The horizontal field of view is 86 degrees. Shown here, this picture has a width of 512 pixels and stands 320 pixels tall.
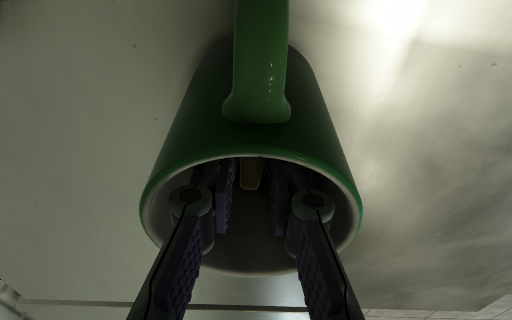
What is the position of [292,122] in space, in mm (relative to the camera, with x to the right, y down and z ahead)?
(11, -12, 87)

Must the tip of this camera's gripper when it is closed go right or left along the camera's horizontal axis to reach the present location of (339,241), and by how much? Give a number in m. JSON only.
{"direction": "right", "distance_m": 0.035}

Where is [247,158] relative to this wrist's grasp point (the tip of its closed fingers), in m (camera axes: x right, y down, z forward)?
(-0.003, 0.001, 0.000)

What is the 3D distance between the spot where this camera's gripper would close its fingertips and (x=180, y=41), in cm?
7.4

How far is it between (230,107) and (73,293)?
1.440ft

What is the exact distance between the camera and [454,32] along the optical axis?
14.5cm

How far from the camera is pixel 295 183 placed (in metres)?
0.107

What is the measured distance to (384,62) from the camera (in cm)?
15.6

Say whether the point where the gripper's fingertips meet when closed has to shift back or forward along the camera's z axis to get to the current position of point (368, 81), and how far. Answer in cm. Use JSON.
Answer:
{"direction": "forward", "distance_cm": 2.4}

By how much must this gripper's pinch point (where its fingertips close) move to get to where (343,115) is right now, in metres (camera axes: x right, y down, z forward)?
(0.059, -0.027, 0.041)

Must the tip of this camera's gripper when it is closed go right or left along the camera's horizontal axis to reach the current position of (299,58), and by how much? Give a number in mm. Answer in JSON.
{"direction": "right", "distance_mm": 23}

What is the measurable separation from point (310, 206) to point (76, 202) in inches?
9.25

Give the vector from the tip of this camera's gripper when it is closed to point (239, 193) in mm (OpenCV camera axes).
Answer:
(-8, 21, 19)

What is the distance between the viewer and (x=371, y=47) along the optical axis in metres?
0.151

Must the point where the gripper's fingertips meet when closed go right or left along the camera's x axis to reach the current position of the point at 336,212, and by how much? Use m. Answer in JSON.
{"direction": "right", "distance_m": 0.035}

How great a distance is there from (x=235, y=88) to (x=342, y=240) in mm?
71

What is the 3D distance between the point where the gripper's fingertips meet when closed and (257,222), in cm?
3.5

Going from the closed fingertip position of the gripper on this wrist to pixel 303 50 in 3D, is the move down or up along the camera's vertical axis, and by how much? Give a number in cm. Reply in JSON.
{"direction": "up", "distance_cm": 5.8}

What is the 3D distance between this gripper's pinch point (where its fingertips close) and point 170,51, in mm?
75

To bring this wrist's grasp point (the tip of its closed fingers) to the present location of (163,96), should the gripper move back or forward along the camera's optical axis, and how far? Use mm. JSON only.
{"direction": "forward", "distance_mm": 32}
